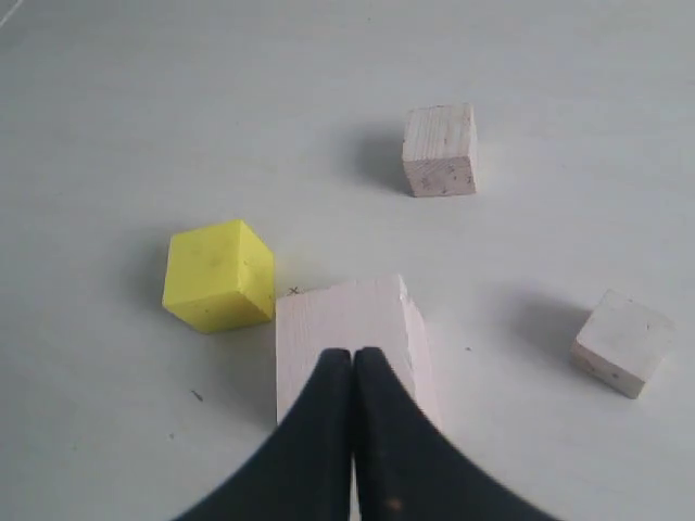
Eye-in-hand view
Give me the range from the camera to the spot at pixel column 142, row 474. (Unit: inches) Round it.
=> Somewhere near 15in.
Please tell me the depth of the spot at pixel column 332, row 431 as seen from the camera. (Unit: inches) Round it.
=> Estimated at 3in.
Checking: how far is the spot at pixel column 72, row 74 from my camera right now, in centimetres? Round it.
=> Somewhere near 69cm.
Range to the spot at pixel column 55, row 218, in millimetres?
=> It's about 561mm away.
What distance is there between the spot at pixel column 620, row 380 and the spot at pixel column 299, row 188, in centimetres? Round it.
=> I'd say 29cm.
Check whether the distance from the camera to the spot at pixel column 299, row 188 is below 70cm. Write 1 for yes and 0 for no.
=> 1
